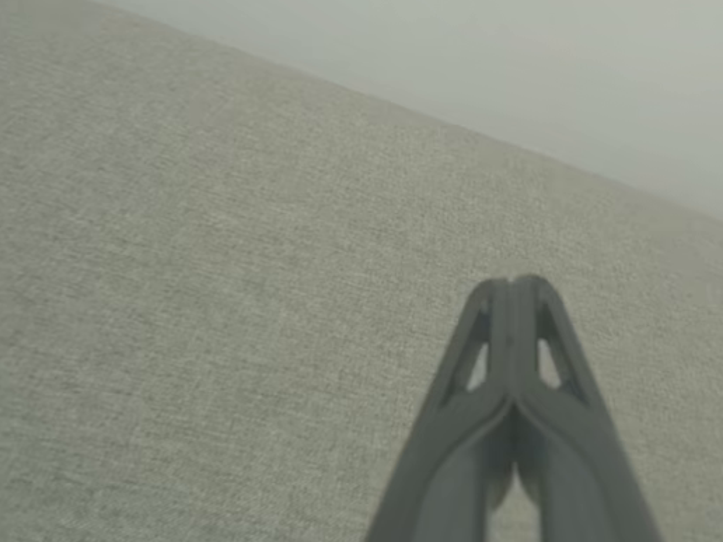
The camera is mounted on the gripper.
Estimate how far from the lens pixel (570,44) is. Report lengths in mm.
593 mm
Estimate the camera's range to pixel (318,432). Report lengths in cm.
23.1 cm
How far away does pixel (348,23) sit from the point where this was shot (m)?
0.631 m
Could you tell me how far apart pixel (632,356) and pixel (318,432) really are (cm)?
14.5 cm
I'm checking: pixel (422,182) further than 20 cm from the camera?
yes
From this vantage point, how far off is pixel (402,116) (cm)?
44.5 cm
